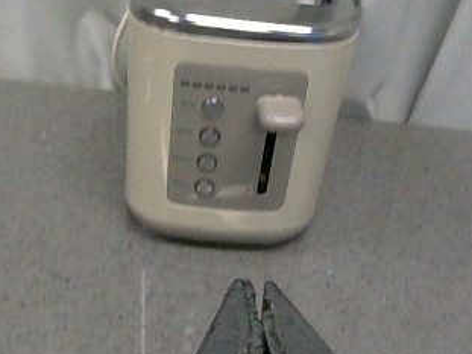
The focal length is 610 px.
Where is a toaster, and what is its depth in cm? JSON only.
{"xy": [260, 111], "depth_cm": 38.1}
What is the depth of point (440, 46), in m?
0.632
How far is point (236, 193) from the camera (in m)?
0.432
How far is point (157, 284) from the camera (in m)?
0.437
